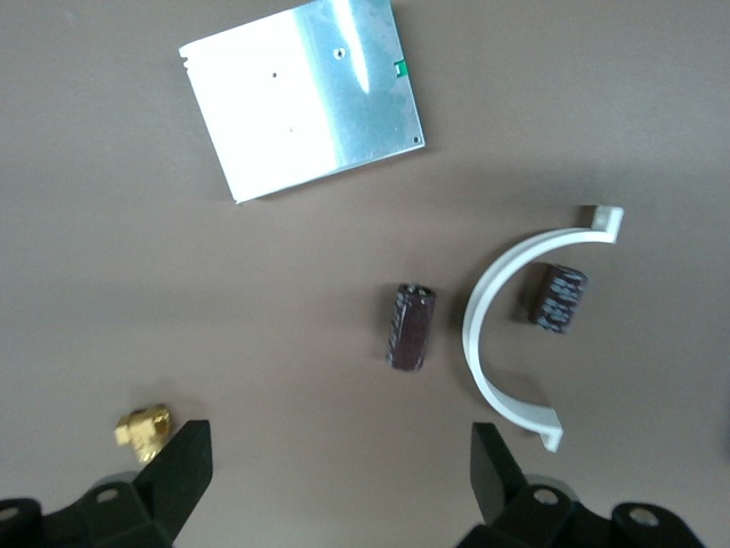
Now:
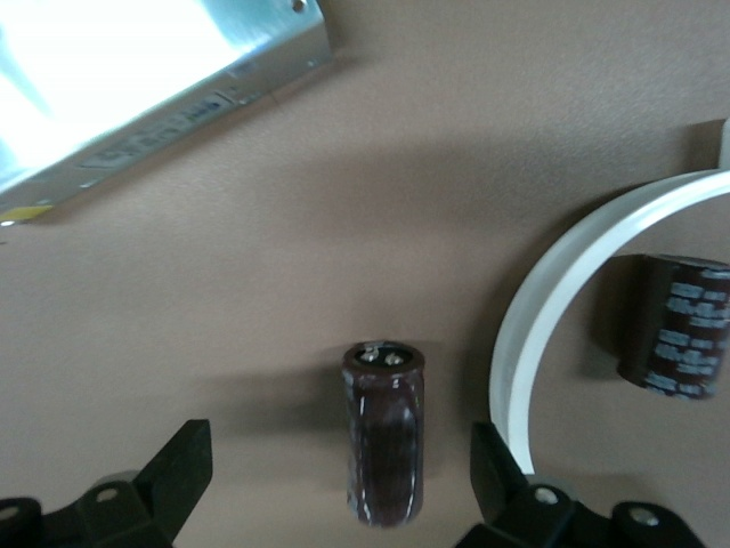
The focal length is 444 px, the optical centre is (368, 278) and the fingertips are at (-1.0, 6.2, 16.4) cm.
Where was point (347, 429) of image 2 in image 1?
[392, 322]
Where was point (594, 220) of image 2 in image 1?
[526, 243]
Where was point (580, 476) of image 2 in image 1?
[504, 372]
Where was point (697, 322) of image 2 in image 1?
[562, 297]
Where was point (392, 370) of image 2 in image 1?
[421, 297]
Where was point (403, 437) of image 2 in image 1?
[420, 329]
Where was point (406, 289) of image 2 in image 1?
[432, 259]
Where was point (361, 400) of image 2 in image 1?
[403, 308]
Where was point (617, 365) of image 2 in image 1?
[527, 315]
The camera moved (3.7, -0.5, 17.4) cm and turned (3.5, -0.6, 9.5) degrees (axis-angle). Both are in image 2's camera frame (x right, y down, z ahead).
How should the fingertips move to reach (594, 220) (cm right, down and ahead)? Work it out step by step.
Match in image 1: (526, 243)
Lens distortion: small
Corrected for the turn = (526, 243) rotated by (-3.5, 0.6, -9.5) degrees = (525, 244)
Shift in x = 525 - 594 = -69 px
Pixels from centre = 525 - 368 = 157 px
Depth = (focal length · move right - pixels from centre · move ahead) / shift = (444 · 3.7 - 157 · 17.4) / (-69) = (1642.8 - 2731.8) / (-69) = -1089 / (-69) = 15.8 cm
Right of the camera = (x - centre x) · depth / focal length = (594 - 368) · 15.8 / 444 = 8.0 cm
Down from the camera = (y - centre y) · depth / focal length = (220 - 278) · 15.8 / 444 = -2.1 cm
Offset = (right, down, depth) - fingertips = (8.0, -2.1, 15.8) - (-1.0, 6.2, 16.4) = (9.0, -8.3, -0.6) cm
Between the fingers? no
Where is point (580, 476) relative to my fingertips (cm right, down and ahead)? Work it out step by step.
Match in image 1: (504, 372)
Lens distortion: small
Corrected for the turn = (504, 372) rotated by (-3.5, 0.6, -9.5) degrees = (527, 376)
Shift in y = 376 - 476 = -100 px
Pixels from centre = 376 - 278 = 98 px
Depth = (focal length · move down - pixels from centre · move ahead) / shift = (444 · (-0.5) - 98 · 17.4) / (-100) = (-222 - 1705.2) / (-100) = -1927.2 / (-100) = 19.3 cm
Right of the camera = (x - centre x) · depth / focal length = (580 - 368) · 19.3 / 444 = 9.2 cm
Down from the camera = (y - centre y) · depth / focal length = (476 - 278) · 19.3 / 444 = 8.6 cm
Offset = (right, down, depth) - fingertips = (9.2, 8.6, 19.3) - (-1.0, 6.2, 16.4) = (10.2, 2.4, 2.9) cm
Between the fingers? no
